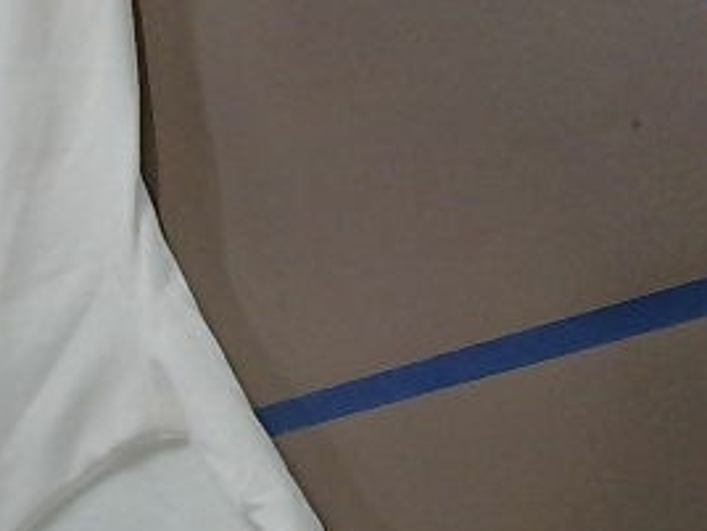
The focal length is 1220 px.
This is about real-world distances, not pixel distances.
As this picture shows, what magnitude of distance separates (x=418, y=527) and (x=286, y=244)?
96 millimetres

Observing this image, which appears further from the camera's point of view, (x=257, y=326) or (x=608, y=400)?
(x=257, y=326)

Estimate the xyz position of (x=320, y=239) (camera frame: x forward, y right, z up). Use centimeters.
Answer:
(37.8, -1.0, 0.8)

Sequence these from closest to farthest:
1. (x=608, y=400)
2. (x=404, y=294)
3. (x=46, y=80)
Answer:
(x=608, y=400) < (x=404, y=294) < (x=46, y=80)

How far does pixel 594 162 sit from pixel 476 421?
83mm

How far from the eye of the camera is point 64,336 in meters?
0.404

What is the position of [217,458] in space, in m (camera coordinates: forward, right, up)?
(0.376, -0.042, -0.059)

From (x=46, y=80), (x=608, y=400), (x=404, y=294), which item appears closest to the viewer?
(x=608, y=400)

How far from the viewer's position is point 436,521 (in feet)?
1.182

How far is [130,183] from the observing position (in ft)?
1.298

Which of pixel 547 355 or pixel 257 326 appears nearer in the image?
pixel 547 355

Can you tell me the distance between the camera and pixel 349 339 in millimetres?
373

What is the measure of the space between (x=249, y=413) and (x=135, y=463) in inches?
1.69

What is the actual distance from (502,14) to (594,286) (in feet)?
0.276

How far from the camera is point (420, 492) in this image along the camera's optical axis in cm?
36.2

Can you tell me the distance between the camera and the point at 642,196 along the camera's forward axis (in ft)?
1.112

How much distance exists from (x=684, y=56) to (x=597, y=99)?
0.026 metres

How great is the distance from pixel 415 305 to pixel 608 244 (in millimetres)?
61

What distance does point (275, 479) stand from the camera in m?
0.373

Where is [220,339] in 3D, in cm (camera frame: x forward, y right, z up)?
(39.1, -4.2, -2.4)

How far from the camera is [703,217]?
1.091 feet

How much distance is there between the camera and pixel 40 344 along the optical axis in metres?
0.408

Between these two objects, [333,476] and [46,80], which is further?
[46,80]
